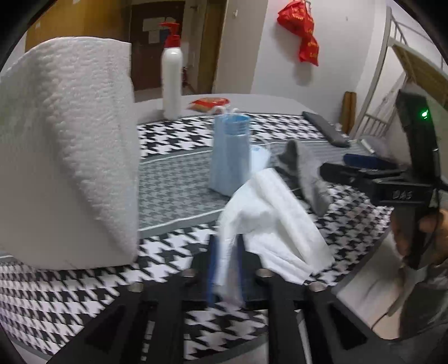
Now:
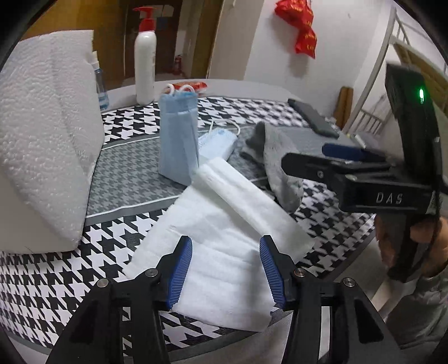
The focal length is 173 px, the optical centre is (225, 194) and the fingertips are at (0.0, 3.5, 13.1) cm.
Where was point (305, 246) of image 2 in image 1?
[335, 245]
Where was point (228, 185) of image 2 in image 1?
[275, 196]
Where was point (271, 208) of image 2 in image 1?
[303, 217]
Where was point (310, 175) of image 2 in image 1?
[343, 181]
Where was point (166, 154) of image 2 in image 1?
[220, 171]
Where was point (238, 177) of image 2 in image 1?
[282, 189]
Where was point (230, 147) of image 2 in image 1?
[266, 163]
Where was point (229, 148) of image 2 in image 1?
[266, 163]
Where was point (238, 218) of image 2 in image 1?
[281, 228]
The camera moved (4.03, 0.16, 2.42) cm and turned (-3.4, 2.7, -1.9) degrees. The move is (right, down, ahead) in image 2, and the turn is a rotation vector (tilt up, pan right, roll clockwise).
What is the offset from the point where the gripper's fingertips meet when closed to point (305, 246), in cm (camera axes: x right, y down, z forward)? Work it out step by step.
Match in image 1: (335, 245)
Lens distortion: too large to triangulate
Depth: about 14.0 cm
Right of the camera: about 7.3 cm
Down from the camera: about 4.7 cm
From the fingertips = (right, down, depth) - fingertips = (7.3, 4.7, 14.0) - (0.0, 3.5, 13.1) = (7.3, 1.2, 0.9) cm
Between the fingers? no
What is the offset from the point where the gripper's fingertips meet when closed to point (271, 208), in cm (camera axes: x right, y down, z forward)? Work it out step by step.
Match in image 1: (303, 217)
Lens distortion: too large to triangulate
Depth: about 14.6 cm
Right of the camera = (x - centre x) * depth / focal length = (271 - 225) * 14.6 / 173 = 3.9 cm
Down from the camera = (y - centre y) * depth / focal length = (208 - 194) * 14.6 / 173 = 1.2 cm
From the fingertips = (right, down, depth) - fingertips = (3.9, 1.2, 14.6) - (0.0, 3.5, 13.1) = (3.9, -2.3, 1.5) cm
Between the fingers? no
